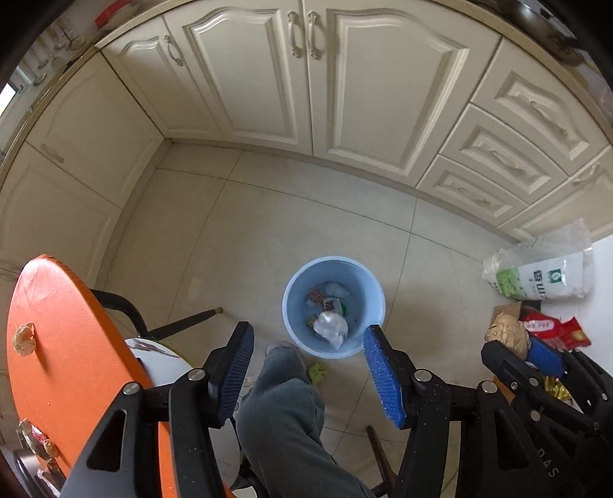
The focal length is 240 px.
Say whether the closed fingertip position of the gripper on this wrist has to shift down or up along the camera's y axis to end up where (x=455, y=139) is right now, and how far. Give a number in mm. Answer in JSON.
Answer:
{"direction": "up", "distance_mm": 389}

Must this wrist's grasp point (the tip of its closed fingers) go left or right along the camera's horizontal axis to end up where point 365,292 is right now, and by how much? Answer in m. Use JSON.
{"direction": "right", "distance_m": 0.168}

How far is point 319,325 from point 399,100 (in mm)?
699

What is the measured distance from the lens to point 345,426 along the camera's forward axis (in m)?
0.711

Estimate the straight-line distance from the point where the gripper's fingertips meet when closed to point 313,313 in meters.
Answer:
0.646

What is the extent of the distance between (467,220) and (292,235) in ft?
2.511

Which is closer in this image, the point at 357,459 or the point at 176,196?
the point at 357,459

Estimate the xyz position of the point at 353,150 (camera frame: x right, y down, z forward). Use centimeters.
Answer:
(16.0, -40.9, 74.8)

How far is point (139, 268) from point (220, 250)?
43.3cm

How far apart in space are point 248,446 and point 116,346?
26.8 centimetres

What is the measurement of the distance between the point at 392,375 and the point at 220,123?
1.015m

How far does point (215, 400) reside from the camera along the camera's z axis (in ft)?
0.219

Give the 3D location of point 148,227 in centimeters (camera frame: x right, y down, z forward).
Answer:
(-75.2, -18.7, 92.6)

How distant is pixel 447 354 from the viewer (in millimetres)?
746

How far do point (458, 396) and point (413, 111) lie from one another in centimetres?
65.4

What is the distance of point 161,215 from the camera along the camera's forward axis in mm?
935

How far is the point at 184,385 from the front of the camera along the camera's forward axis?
6.7 cm

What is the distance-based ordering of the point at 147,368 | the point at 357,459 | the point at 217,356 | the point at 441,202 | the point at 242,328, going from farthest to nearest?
the point at 441,202 > the point at 357,459 > the point at 147,368 > the point at 242,328 > the point at 217,356

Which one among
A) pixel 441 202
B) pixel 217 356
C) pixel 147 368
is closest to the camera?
pixel 217 356

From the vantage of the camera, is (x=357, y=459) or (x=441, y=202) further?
(x=441, y=202)

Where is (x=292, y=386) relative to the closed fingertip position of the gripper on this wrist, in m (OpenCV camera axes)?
(-0.027, 0.195, 0.284)

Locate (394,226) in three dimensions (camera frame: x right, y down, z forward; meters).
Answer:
(0.336, -0.158, 0.862)

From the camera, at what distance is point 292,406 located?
345 millimetres

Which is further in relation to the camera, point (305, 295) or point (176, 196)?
point (176, 196)

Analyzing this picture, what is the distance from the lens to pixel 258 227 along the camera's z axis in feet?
2.920

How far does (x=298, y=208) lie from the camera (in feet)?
2.944

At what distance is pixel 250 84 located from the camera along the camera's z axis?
55.1 centimetres
